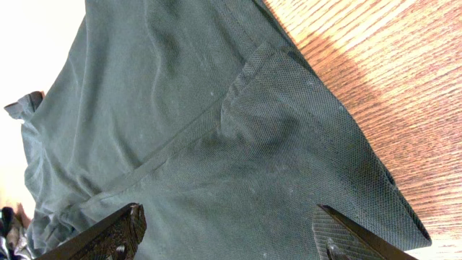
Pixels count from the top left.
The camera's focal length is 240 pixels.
**Fingertips to the cloth at (190, 123): how far?**
11.0 cm.

